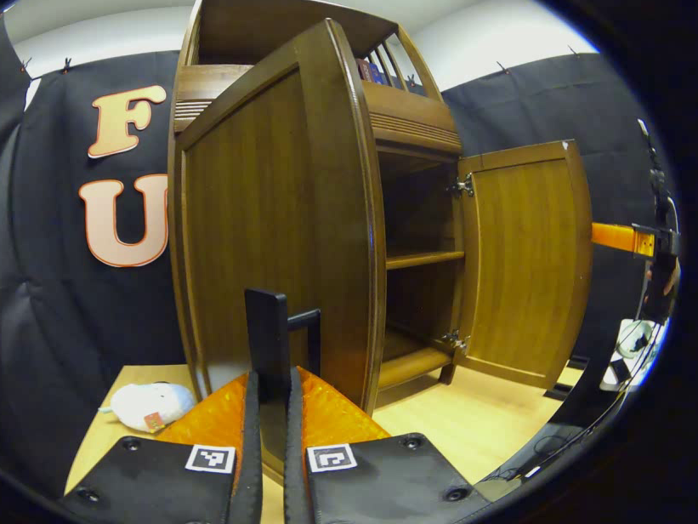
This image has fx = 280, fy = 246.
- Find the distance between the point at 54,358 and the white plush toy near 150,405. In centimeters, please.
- 52cm
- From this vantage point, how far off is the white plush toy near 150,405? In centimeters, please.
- 35cm
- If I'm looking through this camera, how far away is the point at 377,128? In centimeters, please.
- 41cm
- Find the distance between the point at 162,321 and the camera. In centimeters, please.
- 71cm
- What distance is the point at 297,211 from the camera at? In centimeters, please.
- 16cm
